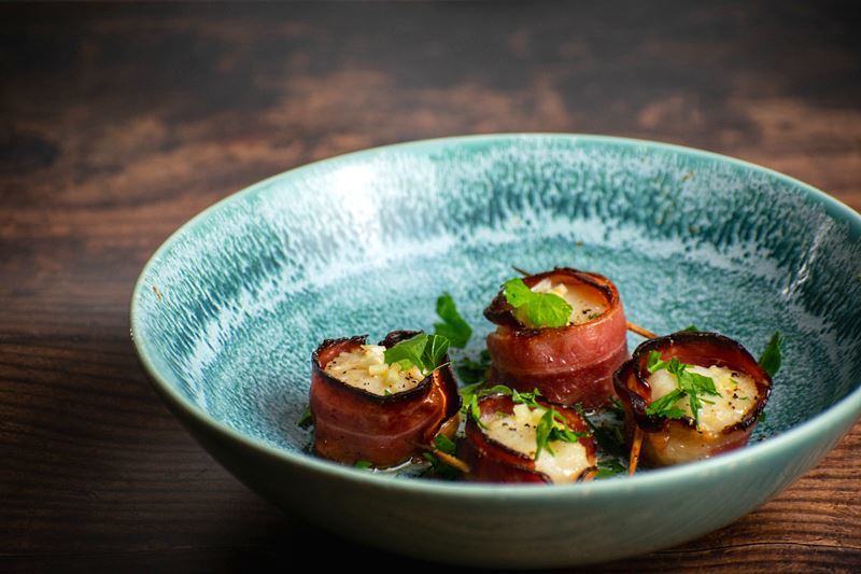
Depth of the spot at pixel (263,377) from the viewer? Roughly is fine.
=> 45 centimeters
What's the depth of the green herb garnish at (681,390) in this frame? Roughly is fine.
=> 40 centimeters
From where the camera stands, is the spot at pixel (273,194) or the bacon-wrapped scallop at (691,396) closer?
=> the bacon-wrapped scallop at (691,396)
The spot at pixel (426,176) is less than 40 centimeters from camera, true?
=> no
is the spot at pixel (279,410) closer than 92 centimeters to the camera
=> yes
